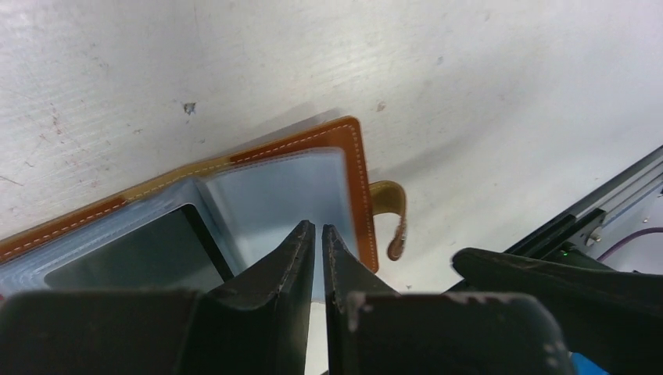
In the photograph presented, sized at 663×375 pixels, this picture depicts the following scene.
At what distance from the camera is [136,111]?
12.2cm

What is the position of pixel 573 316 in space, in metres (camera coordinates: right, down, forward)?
(0.082, 0.042, 0.113)

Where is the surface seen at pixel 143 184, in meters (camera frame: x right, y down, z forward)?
(-0.073, -0.003, 0.133)

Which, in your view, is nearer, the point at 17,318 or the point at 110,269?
the point at 17,318

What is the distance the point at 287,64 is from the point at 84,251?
10.5 centimetres

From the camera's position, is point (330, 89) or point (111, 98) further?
point (330, 89)

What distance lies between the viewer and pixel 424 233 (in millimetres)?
250

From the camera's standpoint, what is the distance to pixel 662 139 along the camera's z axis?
1.406 feet

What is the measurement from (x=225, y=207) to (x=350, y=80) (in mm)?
83

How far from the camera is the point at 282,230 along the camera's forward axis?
164mm

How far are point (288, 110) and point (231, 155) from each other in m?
0.032

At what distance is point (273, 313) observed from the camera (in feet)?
0.199

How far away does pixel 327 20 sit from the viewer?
0.468 ft

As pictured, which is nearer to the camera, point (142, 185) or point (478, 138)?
point (142, 185)

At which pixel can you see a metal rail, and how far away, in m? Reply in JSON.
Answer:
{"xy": [618, 195], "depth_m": 0.426}

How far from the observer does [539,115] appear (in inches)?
10.18

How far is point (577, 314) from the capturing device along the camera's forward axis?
111 mm

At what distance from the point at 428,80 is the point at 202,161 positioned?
0.414ft
